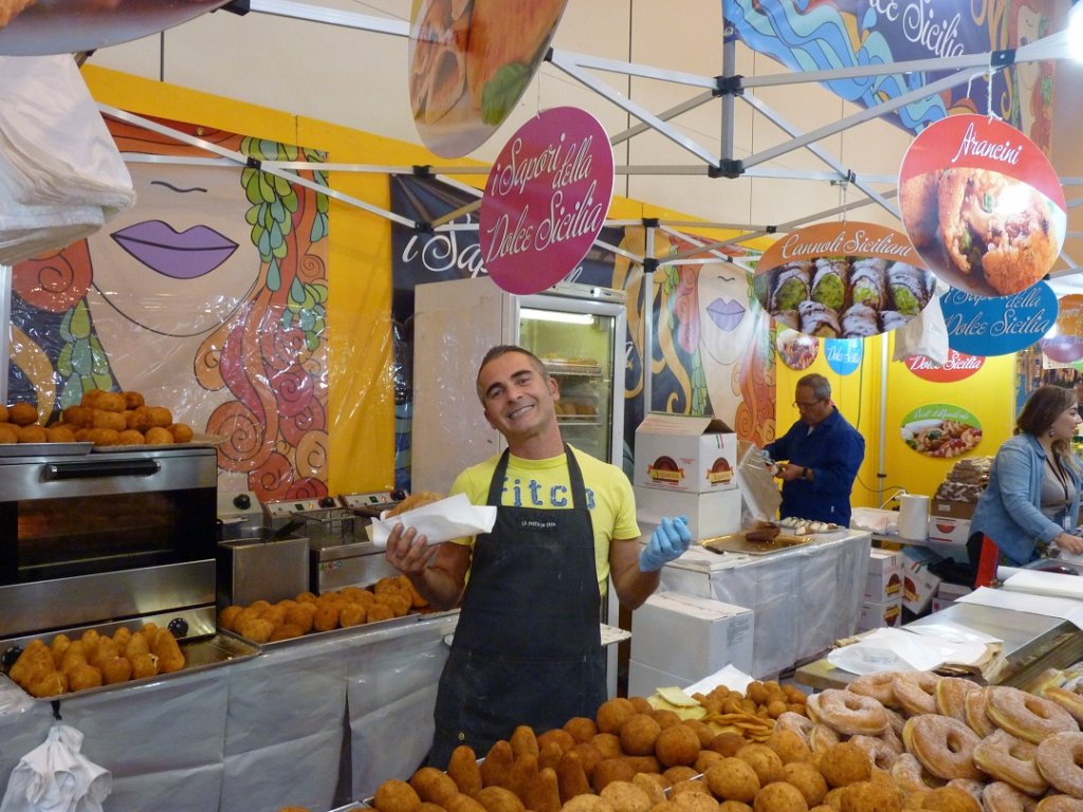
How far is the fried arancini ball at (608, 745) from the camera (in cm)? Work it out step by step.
Endpoints: (590, 743), (619, 743)
Physical size: about 6.3 cm
Apparent size = 619 - 590 = 29 px
Focal length: about 800 px
Depth = focal length * physical size / apparent size = 800 * 6.3 / 29 = 173.8 cm
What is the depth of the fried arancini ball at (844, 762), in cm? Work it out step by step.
Endpoints: (816, 765), (872, 765)
Physical size: about 10.6 cm
Apparent size = 872 - 816 = 56 px
Depth = focal length * physical size / apparent size = 800 * 10.6 / 56 = 151.4 cm
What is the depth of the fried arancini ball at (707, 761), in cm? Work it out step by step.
Endpoints: (694, 769), (717, 751)
Physical size: about 5.8 cm
Apparent size = sqrt((717 - 694)^2 + (769 - 751)^2) = 29 px
Depth = focal length * physical size / apparent size = 800 * 5.8 / 29 = 160.0 cm
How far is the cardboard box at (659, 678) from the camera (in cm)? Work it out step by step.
Endpoints: (629, 662), (693, 683)
Physical size: about 37.8 cm
Apparent size = sqrt((693 - 629)^2 + (683 - 662)^2) = 67 px
Depth = focal length * physical size / apparent size = 800 * 37.8 / 67 = 451.3 cm
